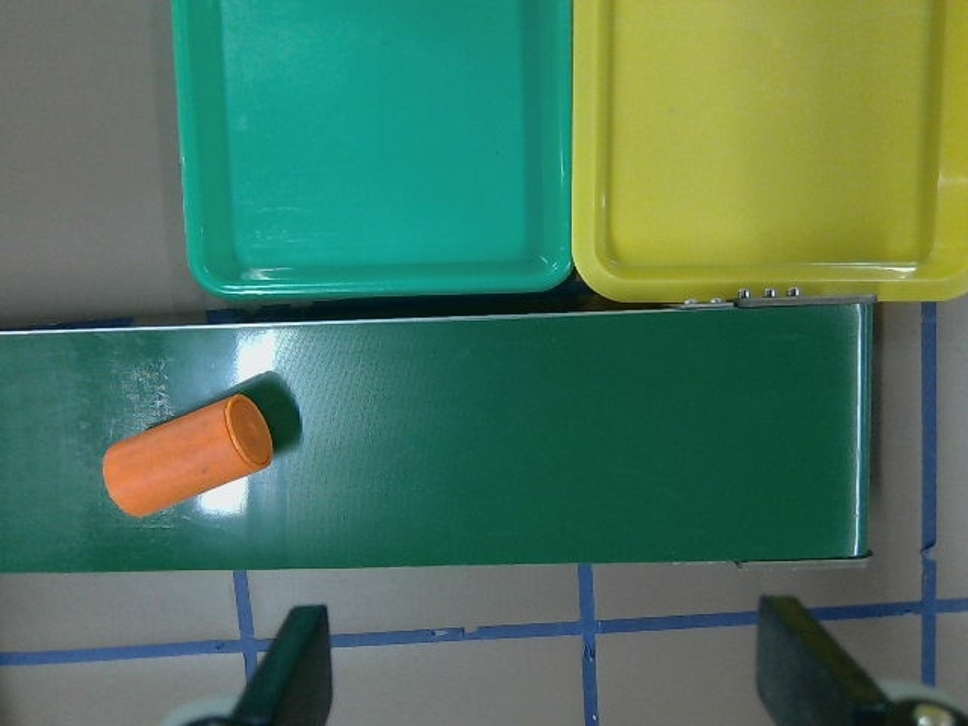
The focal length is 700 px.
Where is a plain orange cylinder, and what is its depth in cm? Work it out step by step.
Location: (217, 445)
Edges: (108, 488), (265, 424)
Size in the image = √((265 − 108)² + (488 − 424)²) = 170 px
True size ≈ 9.4 cm
Depth = focal length × true size / size in the image = 700 × 9.4 / 170 = 38.7 cm
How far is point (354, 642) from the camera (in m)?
0.504
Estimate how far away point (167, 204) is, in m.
0.475
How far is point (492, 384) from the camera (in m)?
0.409
